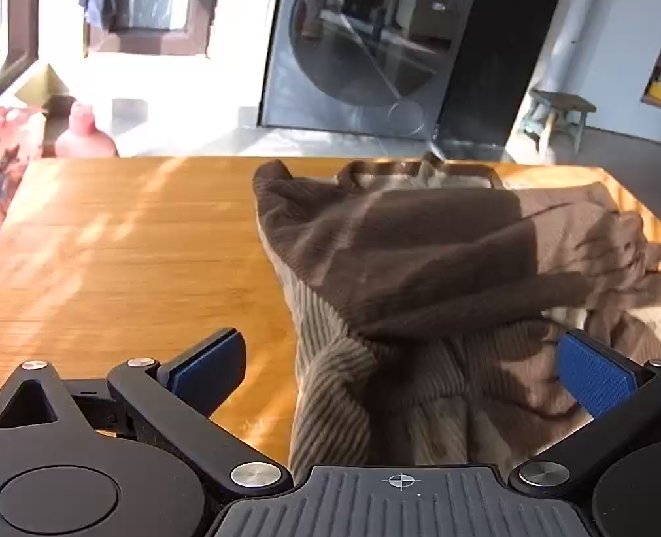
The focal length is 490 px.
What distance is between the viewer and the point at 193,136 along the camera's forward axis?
1452 mm

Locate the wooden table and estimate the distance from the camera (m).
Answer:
(124,254), 0.280 m

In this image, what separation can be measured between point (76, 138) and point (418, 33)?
1053mm

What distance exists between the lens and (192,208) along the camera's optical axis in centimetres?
32.7

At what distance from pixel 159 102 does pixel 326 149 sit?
57.8cm

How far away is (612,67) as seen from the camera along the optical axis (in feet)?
6.479

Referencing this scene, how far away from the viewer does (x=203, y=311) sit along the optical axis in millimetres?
261

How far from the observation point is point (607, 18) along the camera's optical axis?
70.64 inches

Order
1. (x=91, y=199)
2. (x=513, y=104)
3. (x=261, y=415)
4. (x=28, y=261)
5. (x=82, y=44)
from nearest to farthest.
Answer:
1. (x=261, y=415)
2. (x=28, y=261)
3. (x=91, y=199)
4. (x=82, y=44)
5. (x=513, y=104)

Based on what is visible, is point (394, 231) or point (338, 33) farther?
point (338, 33)

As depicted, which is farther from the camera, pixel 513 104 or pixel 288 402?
pixel 513 104

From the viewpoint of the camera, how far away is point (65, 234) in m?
0.282

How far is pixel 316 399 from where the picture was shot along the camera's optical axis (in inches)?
7.04

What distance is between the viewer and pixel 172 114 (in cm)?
150.5

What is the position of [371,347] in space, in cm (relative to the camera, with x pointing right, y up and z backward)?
(1.7, -3.4, -21.0)

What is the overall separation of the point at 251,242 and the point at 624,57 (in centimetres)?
244.0

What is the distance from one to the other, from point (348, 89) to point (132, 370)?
1.512 m

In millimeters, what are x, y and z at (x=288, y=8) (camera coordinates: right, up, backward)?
(-142, 745, -1282)

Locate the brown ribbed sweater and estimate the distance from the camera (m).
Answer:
(431, 260), 0.247 m
